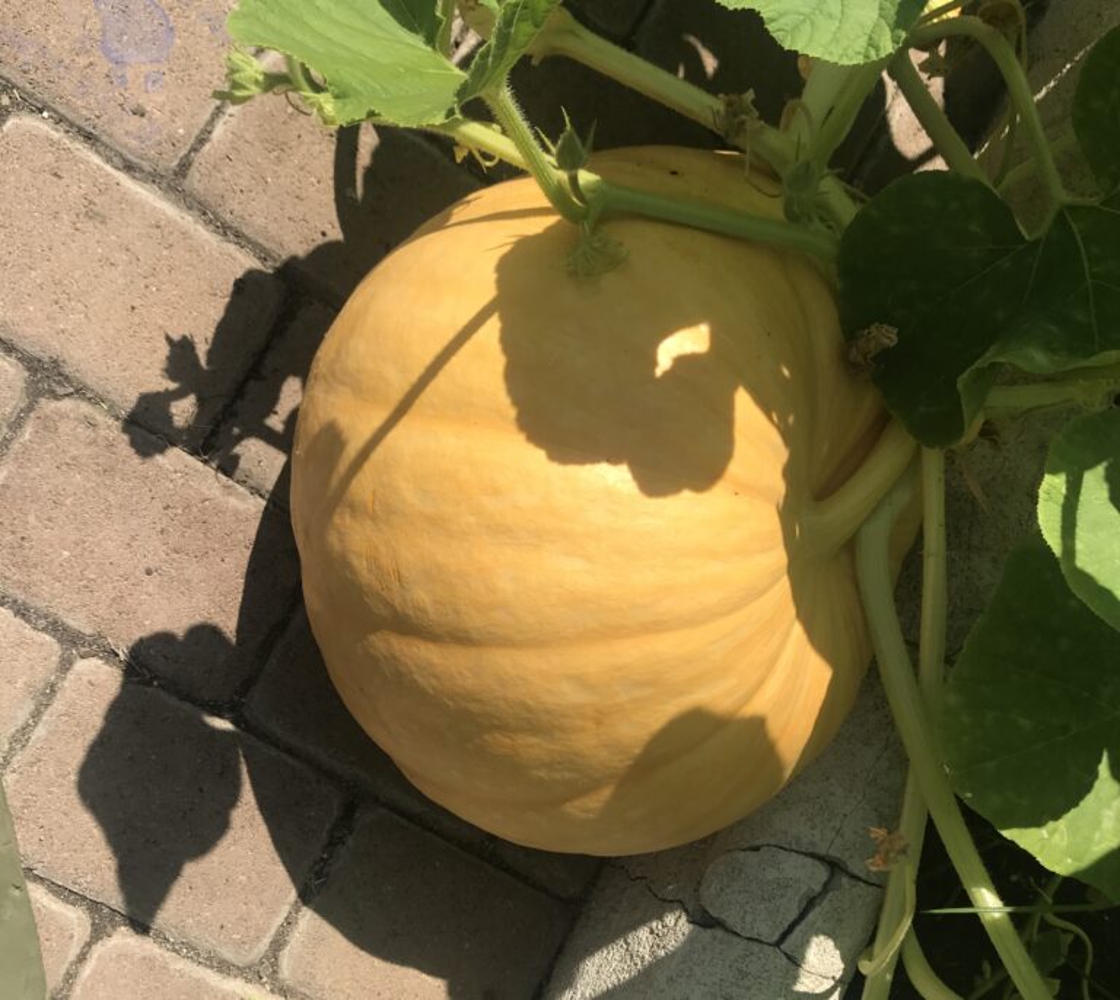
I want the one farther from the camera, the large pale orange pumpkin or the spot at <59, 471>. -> spot at <59, 471>
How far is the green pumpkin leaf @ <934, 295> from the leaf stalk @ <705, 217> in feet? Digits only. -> 0.5
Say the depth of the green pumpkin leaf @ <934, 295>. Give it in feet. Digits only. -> 4.0
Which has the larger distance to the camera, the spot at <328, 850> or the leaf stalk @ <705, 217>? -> spot at <328, 850>
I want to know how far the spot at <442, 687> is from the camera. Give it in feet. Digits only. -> 4.0
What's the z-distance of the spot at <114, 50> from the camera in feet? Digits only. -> 4.4
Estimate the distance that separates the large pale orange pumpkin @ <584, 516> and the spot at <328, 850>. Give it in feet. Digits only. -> 1.4
